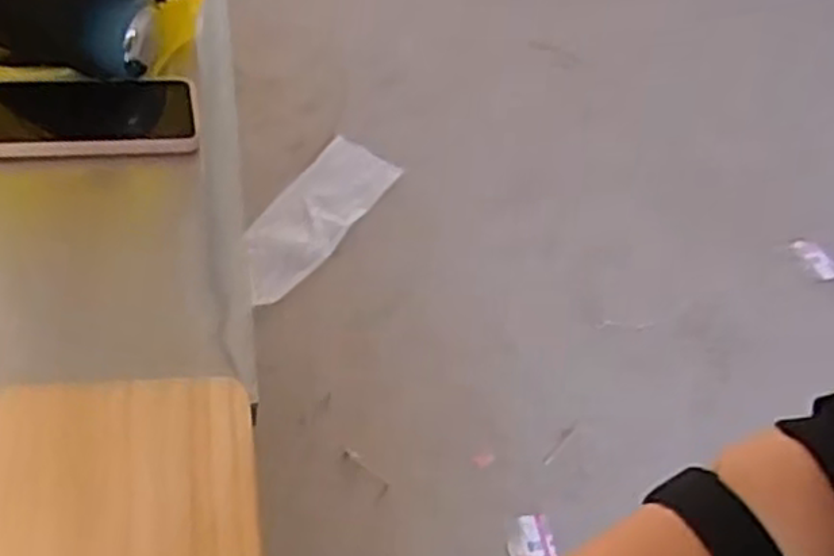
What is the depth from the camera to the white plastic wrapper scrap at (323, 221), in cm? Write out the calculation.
Edges: (389, 161), (251, 306)
Actual size parallel to the image plane ~ 29.5 cm
Size in the image = sqrt((389 - 251)**2 + (306 - 161)**2) = 200 px
Focal length ~ 890 px
Distance from the camera = focal length * actual size / size in the image = 890 * 29.5 / 200 = 131.3 cm
